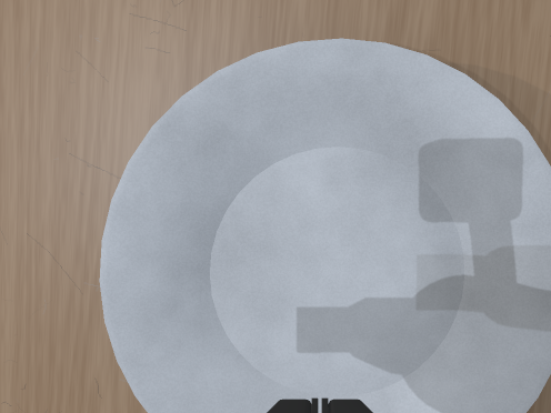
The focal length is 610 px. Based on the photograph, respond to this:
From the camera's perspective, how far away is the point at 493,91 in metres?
0.250

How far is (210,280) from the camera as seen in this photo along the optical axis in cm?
26.2

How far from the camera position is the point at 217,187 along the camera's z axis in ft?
0.835

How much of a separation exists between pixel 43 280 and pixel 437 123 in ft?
0.585

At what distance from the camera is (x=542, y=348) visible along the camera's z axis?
0.793ft

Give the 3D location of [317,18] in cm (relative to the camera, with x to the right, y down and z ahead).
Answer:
(1.7, -7.7, 25.3)

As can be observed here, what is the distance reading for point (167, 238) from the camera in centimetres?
25.4

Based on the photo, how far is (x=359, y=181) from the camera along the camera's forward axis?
9.99 inches

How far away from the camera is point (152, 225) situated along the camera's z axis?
25.1 centimetres

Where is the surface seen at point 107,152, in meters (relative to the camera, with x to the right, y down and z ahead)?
(-0.070, -0.022, 0.264)

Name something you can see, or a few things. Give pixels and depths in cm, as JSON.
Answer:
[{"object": "plate", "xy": [339, 253], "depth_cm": 25.7}]

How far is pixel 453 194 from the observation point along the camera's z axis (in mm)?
250

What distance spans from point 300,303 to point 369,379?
0.045 metres

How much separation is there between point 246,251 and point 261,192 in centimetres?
2.6

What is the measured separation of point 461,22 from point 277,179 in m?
0.100
